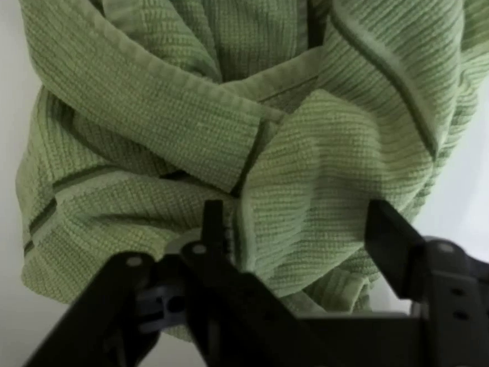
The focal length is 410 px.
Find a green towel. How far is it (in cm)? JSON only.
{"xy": [266, 92], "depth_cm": 17.7}
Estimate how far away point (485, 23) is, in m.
0.168
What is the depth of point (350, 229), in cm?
16.3
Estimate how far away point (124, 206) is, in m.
0.166
